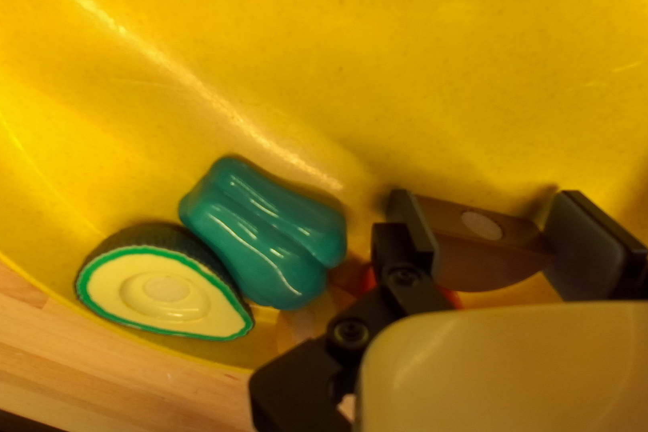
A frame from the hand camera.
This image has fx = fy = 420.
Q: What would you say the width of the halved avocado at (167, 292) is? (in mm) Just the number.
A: 50
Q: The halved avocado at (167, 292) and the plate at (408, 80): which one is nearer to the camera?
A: plate
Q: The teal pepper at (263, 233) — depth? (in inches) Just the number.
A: 5.5
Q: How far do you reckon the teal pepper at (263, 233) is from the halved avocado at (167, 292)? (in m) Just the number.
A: 0.043
